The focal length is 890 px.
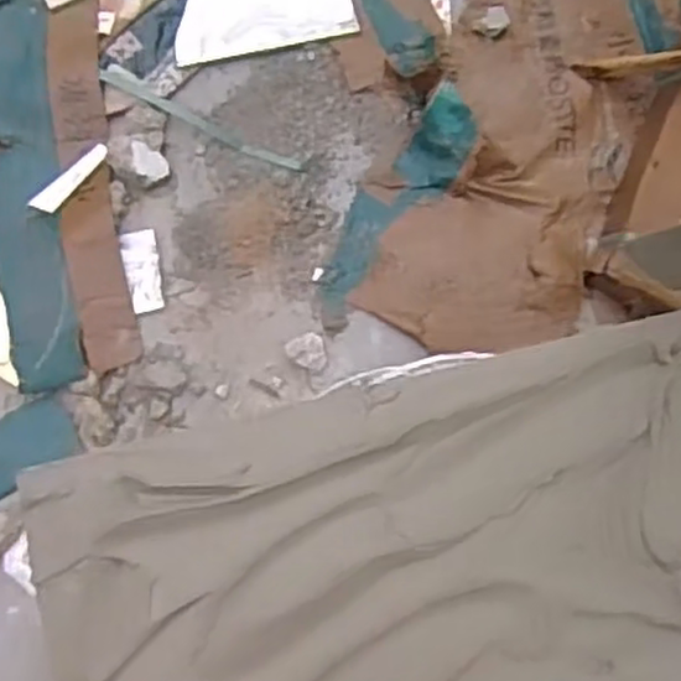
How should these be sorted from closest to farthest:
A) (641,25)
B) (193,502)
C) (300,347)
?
(193,502) → (300,347) → (641,25)

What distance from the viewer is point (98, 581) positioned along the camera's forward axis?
1.997ft

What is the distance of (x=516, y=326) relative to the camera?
108.0 cm

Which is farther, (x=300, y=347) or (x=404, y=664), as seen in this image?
(x=300, y=347)

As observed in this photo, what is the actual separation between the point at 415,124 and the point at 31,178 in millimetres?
476

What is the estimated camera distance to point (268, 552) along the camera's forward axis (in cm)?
63.2

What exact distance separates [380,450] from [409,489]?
35mm

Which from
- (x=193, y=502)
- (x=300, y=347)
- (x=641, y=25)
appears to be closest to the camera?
(x=193, y=502)

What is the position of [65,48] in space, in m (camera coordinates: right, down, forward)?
(-0.340, -0.360, 1.065)

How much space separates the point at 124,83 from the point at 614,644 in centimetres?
81.8

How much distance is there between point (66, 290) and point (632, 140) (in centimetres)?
72.7

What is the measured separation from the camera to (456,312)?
1078 mm

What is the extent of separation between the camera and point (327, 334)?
105.9 centimetres

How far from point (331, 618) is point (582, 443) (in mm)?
225

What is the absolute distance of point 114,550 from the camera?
0.61m

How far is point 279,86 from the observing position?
1104 mm

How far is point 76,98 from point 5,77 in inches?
3.85

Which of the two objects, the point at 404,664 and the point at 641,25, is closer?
the point at 404,664

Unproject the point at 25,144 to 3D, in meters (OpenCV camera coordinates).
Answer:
(-0.383, -0.238, 1.053)

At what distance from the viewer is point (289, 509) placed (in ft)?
2.09

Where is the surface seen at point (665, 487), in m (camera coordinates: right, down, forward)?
(0.242, 0.109, 0.677)

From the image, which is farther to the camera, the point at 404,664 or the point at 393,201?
the point at 393,201

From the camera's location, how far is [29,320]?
101.8cm
